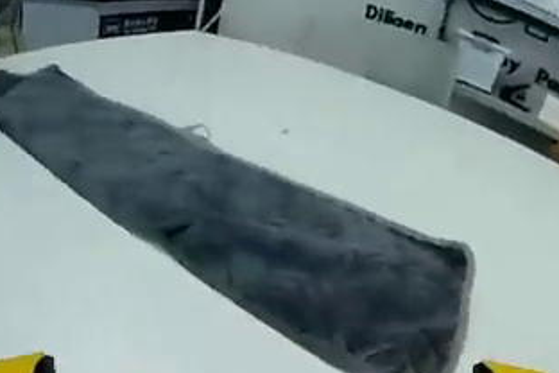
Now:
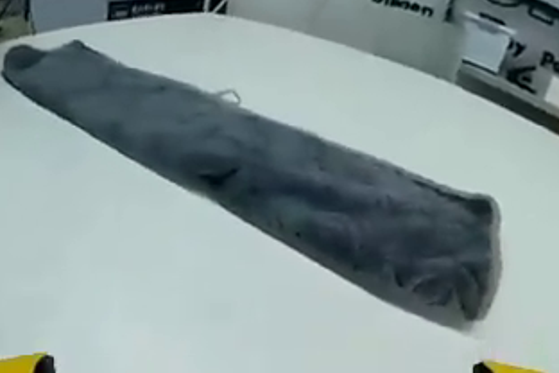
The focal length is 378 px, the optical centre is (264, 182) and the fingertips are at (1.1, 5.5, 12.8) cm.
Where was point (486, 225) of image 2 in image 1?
[458, 279]
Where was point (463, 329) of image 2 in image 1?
out of view
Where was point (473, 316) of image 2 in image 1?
out of view
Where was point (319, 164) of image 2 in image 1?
[284, 212]
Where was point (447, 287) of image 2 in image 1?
[401, 360]
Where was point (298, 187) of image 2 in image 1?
[255, 242]
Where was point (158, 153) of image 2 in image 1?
[115, 200]
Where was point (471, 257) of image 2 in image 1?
[435, 322]
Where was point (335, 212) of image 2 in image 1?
[293, 270]
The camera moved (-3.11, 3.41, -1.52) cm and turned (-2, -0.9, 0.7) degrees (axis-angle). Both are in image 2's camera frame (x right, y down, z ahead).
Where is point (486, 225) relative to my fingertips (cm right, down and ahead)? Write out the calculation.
Match in image 1: (458, 279)
Lens distortion: too large to triangulate
Depth by eye ≈ 30.8 cm
Right of the camera ≈ 20.7 cm
Down from the camera ≈ 4.0 cm
From the fingertips = (right, down, depth) - fingertips = (20.7, 4.0, 30.8) - (1.1, 5.5, 12.8) = (19.6, -1.5, 18.0) cm
Would the fingertips close on that exact spot? no
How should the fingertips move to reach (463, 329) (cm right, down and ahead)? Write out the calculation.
Match in image 1: out of view, so can't triangulate
Depth by eye ≈ 23.2 cm
Right of the camera ≈ 14.4 cm
Down from the camera ≈ 10.7 cm
From the fingertips = (right, down, depth) - fingertips = (14.4, 10.7, 23.2) - (1.1, 5.5, 12.8) = (13.3, 5.2, 10.4) cm
Would the fingertips close on that exact spot? no
